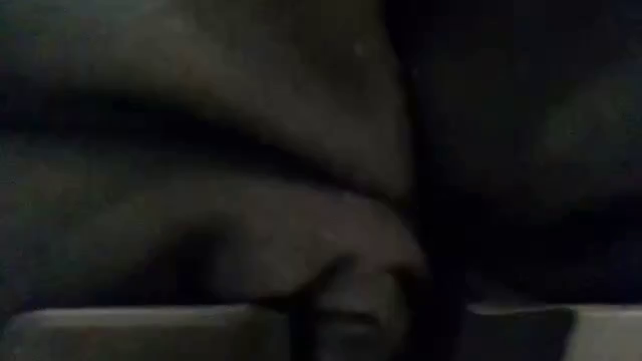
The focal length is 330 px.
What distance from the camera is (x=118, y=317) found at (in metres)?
0.03

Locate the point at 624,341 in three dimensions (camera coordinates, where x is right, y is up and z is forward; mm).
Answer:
(32, -17, 35)

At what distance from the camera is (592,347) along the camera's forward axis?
3.5 centimetres

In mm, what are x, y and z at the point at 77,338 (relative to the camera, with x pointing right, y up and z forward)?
(-27, -17, 35)

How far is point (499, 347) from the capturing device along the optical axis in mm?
47

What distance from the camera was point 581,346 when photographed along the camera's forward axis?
3.5cm

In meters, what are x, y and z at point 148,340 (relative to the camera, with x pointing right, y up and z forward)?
(-0.019, -0.017, 0.035)

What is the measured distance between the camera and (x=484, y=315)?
52 mm

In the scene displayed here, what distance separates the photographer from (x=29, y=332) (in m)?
0.04

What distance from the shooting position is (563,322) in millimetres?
36

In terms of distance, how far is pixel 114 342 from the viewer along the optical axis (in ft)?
0.11

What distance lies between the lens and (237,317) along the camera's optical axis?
3.4 cm
